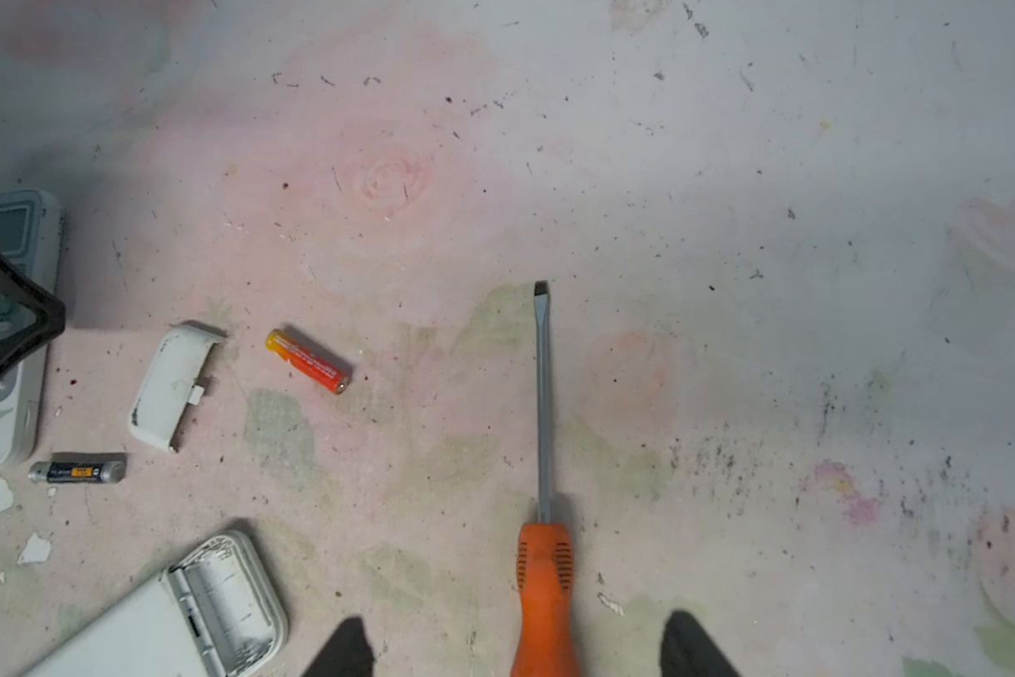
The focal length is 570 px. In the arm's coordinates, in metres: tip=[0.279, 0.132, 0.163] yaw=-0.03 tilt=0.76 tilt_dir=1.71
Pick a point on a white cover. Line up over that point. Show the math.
White cover: pixel (173, 385)
Where the gripper would land: (555, 559)
Gap right in the image ~ -0.179 m
Gap up in the image ~ 0.069 m
Image right, in the arm's axes = (cos(yaw), sin(yaw)) = (cos(-0.03), sin(-0.03)) = (1.000, -0.030)
Image up, in the arm's axes = (-sin(yaw), cos(yaw)) = (0.030, 1.000)
Move = gap right * image right + gap up * image up = -0.179 * (1.000, -0.030) + 0.069 * (0.030, 1.000) = (-0.177, 0.074) m
New position = tip + move = (0.279, 0.132) + (-0.177, 0.074) = (0.102, 0.206) m
Length of the move = sqrt((-0.177)**2 + 0.074**2) = 0.192 m
Lined up before the move (within 0.02 m)? 0.192 >= 0.02, so no
